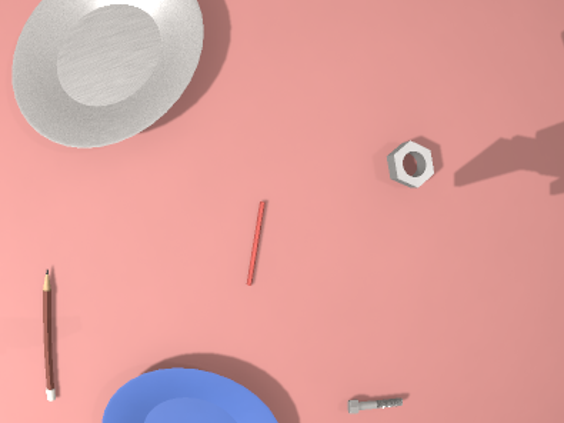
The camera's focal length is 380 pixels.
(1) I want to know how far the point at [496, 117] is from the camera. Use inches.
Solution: 11.9
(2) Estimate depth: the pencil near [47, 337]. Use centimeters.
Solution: 27.6
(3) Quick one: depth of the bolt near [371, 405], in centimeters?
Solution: 30.0
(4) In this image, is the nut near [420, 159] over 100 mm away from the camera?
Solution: Yes.
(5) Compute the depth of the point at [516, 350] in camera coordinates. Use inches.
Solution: 12.6
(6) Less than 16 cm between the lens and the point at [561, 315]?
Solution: No.
